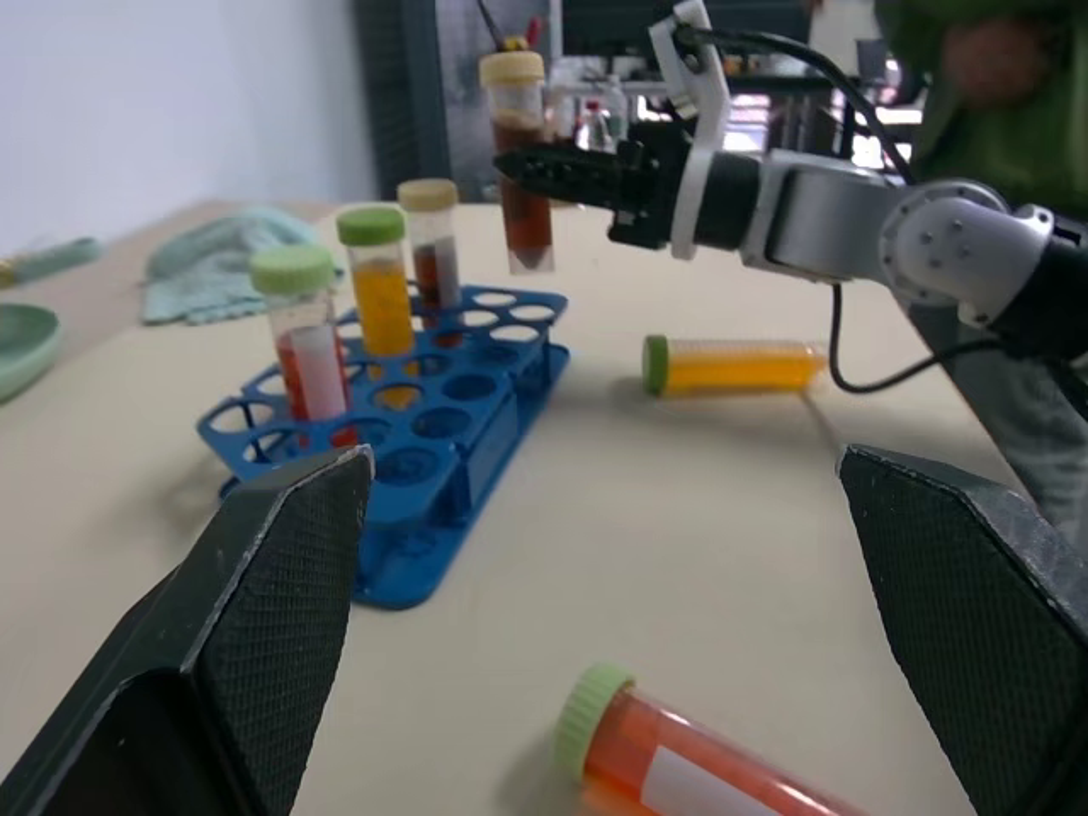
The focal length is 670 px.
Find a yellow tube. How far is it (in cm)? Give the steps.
Pixel: (748, 362)
Endpoints: (641, 366), (819, 373)
Apparent span = √((819 - 641)² + (373 - 366)²) = 178 px
Actual span ≈ 10.8 cm
Depth = focal length × actual span / apparent span = 670 × 10.8 / 178 = 40.7 cm
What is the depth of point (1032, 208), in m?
0.291
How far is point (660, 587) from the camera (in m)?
0.272
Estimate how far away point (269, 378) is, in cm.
34.9
